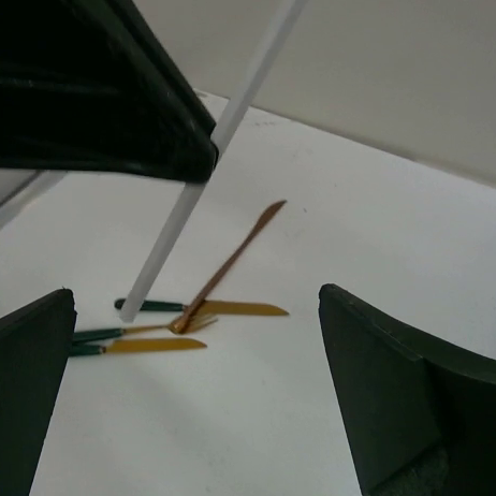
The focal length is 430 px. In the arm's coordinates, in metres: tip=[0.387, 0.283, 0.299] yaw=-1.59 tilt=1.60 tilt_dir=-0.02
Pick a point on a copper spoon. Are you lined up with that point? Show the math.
Copper spoon: pixel (236, 254)
Spot straight below the gripper: (275, 479)
Error right in the image ≈ -0.020 m
Error up in the image ≈ 0.234 m
Image right, in the arm's axes = (cos(yaw), sin(yaw)) = (cos(-1.59), sin(-1.59)) = (-0.019, -1.000)
Image up, in the arm's axes = (-sin(yaw), cos(yaw)) = (1.000, -0.019)
Move = error right · image right + error up · image up = -0.020 · (-0.019, -1.000) + 0.234 · (1.000, -0.019) = (0.234, 0.016) m
Target = tip + move = (0.387, 0.283) + (0.234, 0.016) = (0.621, 0.299) m
Distance to move = √(0.234² + 0.016²) = 0.235 m
Lined up (within 0.02 m)? 0.235 ≥ 0.02, so no
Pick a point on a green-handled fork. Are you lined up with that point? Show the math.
Green-handled fork: pixel (157, 326)
Spot straight below the gripper: (275, 479)
Error right in the image ≈ -0.113 m
Error up in the image ≈ 0.154 m
Image right, in the arm's axes = (cos(yaw), sin(yaw)) = (cos(-1.59), sin(-1.59)) = (-0.019, -1.000)
Image up, in the arm's axes = (-sin(yaw), cos(yaw)) = (1.000, -0.019)
Move = error right · image right + error up · image up = -0.113 · (-0.019, -1.000) + 0.154 · (1.000, -0.019) = (0.156, 0.110) m
Target = tip + move = (0.387, 0.283) + (0.156, 0.110) = (0.543, 0.393) m
Distance to move = √(0.156² + 0.110²) = 0.191 m
Lined up (within 0.02 m)? 0.191 ≥ 0.02, so no
